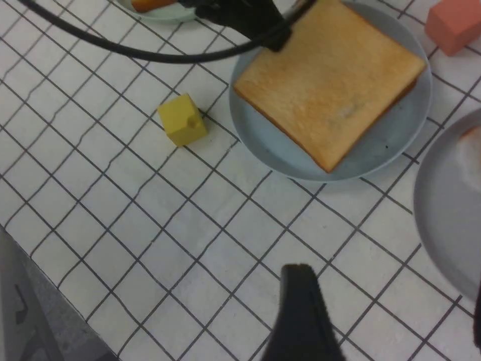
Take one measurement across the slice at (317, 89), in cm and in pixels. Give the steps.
Physical size ≈ 12.5 cm
Endpoints: (282, 130), (373, 27)
Apparent size = sqrt((373 - 282)^2 + (130 - 27)^2) = 137 px
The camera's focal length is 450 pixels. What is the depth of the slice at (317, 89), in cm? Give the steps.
Depth = focal length * physical size / apparent size = 450 * 12.5 / 137 = 41.1 cm
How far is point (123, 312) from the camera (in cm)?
44.5
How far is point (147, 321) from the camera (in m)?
0.437
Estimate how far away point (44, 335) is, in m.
0.602
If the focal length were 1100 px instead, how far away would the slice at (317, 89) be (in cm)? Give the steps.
Depth = focal length * physical size / apparent size = 1100 * 12.5 / 137 = 100.4 cm
